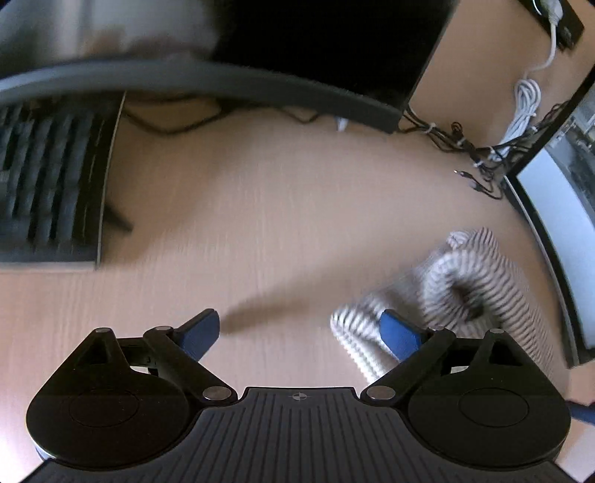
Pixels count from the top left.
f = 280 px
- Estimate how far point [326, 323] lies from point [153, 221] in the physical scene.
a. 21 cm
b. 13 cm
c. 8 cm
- b
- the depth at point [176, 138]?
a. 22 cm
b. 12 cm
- a
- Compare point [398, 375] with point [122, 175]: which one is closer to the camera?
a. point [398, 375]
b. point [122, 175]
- a
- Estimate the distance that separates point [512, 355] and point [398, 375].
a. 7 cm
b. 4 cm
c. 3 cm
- b
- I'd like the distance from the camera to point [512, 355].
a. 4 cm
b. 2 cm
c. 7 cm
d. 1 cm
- c
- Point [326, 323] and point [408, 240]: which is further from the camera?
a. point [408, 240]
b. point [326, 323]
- a
